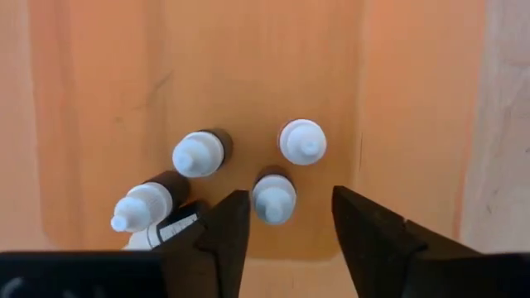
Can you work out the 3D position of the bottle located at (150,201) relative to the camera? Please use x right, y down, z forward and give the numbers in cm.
[-4.6, 2.0, 10.5]
